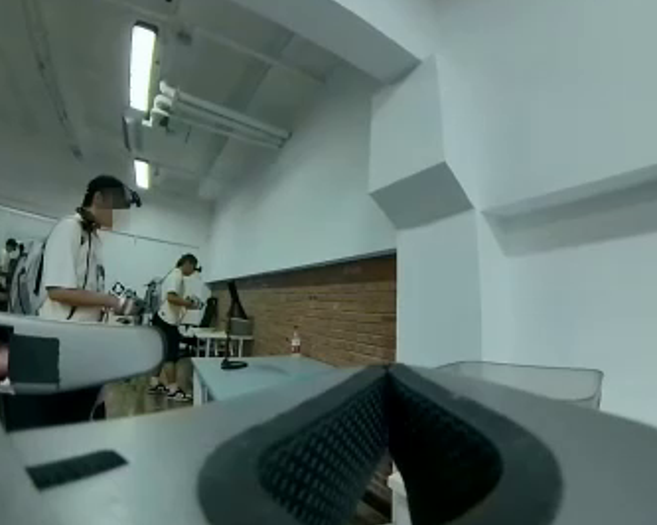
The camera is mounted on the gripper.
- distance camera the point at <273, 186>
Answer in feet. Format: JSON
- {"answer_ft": 9.7}
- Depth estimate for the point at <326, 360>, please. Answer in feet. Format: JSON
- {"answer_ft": 6.4}
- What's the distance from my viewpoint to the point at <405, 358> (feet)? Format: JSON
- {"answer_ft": 3.6}
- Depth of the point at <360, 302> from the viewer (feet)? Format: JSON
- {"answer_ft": 5.6}
